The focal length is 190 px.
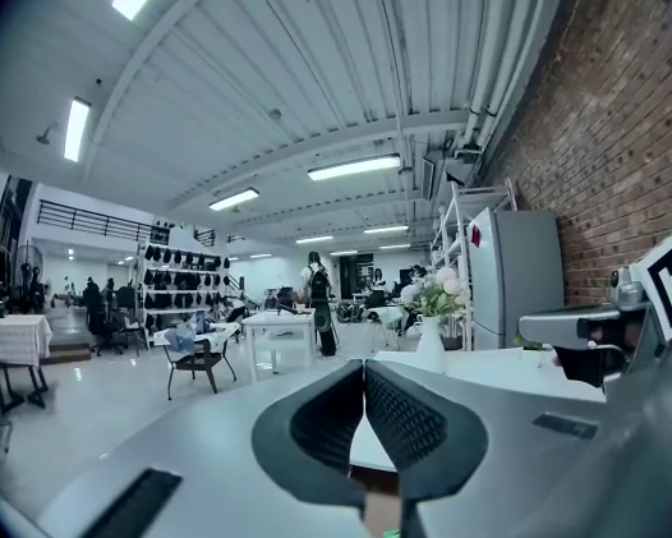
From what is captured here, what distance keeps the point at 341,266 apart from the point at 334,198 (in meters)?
1.625

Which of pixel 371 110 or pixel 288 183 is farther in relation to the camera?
pixel 288 183

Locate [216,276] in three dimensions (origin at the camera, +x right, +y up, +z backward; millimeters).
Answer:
(-2743, -183, -4163)

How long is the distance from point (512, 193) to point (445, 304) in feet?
5.842

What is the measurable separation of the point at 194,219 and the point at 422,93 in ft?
16.382

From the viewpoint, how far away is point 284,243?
4582 millimetres

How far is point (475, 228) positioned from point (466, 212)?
2.637ft

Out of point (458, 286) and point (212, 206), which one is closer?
point (458, 286)

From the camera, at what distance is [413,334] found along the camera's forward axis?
2.378 m

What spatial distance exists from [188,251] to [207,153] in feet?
7.266

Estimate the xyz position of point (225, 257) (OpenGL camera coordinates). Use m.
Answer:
(-2.642, 0.262, -4.378)

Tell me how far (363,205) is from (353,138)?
1907 millimetres

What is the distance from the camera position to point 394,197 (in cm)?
360.4

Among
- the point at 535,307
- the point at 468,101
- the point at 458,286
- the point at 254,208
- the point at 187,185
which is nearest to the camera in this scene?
the point at 458,286

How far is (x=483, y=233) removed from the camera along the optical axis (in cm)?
113.7

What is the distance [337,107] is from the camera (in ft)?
5.578

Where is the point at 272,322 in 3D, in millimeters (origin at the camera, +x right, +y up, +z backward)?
(-539, -453, -1599)

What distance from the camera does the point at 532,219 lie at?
0.934 m

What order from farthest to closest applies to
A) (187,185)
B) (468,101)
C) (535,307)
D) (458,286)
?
(187,185)
(468,101)
(535,307)
(458,286)

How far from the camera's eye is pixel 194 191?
10.292 feet

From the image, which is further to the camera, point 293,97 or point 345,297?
point 345,297

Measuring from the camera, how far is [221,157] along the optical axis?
95.63 inches

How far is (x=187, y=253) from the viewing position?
360.6 cm
